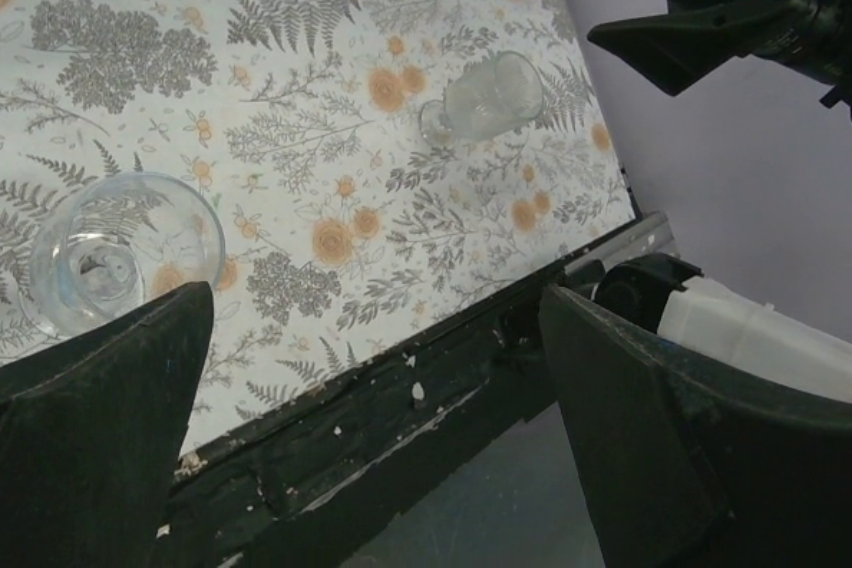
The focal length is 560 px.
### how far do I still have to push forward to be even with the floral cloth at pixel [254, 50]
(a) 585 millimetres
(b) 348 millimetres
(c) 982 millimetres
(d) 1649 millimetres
(b) 348 millimetres

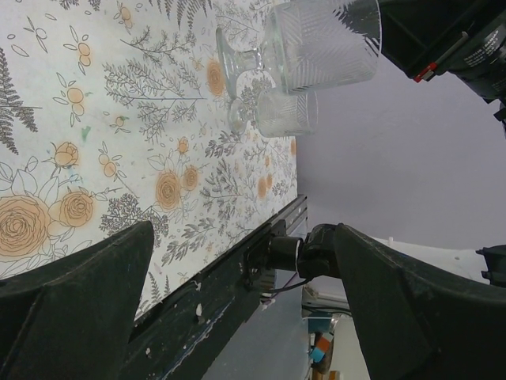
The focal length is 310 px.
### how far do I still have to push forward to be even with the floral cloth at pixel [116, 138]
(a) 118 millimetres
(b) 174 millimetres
(a) 118 millimetres

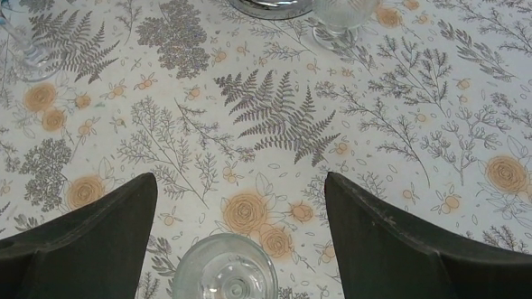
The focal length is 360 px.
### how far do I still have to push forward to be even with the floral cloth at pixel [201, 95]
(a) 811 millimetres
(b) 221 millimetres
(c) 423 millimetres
(b) 221 millimetres

